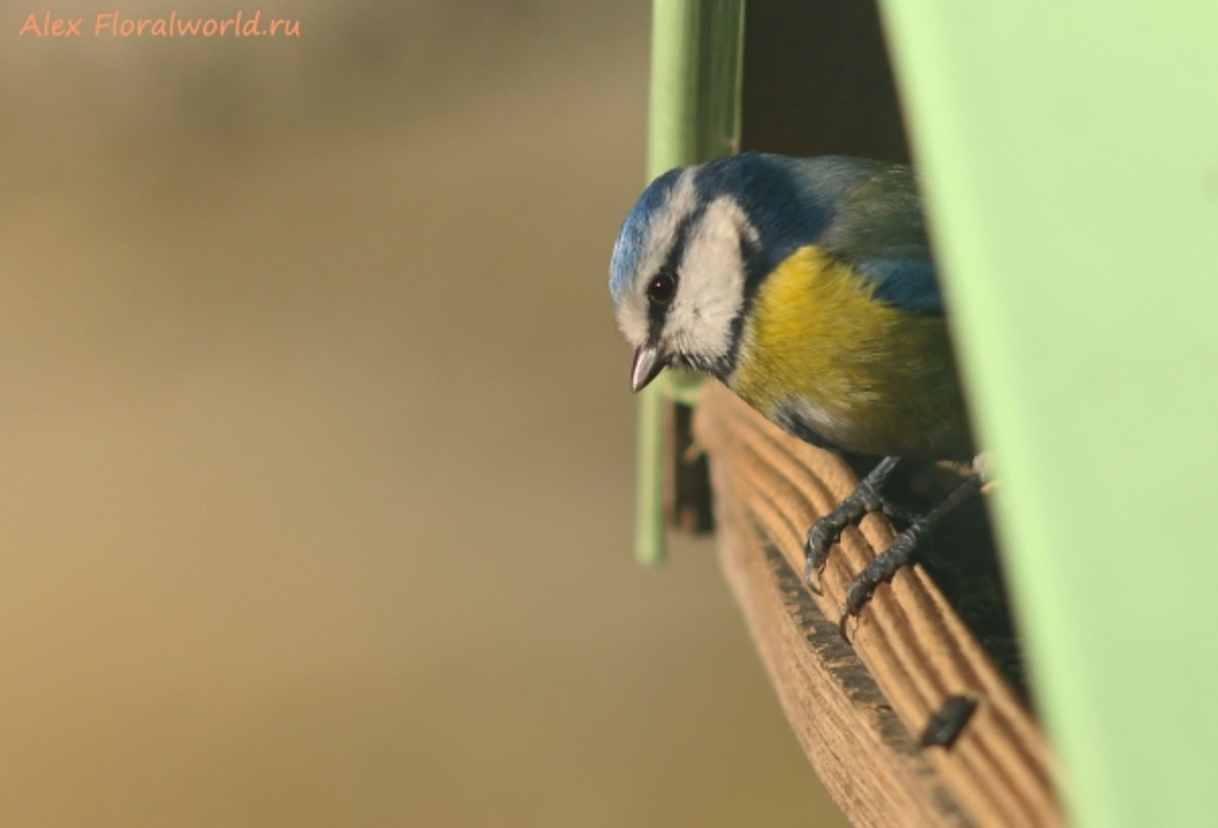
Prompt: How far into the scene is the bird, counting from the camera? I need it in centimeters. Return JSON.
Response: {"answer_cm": 20.4}

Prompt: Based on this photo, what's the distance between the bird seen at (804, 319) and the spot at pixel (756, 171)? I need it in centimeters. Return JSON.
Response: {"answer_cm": 2.2}

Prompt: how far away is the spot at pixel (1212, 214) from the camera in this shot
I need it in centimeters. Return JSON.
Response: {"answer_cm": 13.4}

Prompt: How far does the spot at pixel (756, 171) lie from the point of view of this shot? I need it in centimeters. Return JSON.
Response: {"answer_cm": 21.7}

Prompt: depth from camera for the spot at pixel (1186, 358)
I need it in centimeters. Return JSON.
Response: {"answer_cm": 13.2}

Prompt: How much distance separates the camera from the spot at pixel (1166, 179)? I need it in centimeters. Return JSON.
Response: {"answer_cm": 13.4}

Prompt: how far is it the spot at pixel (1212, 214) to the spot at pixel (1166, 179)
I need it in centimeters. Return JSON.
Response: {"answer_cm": 0.4}

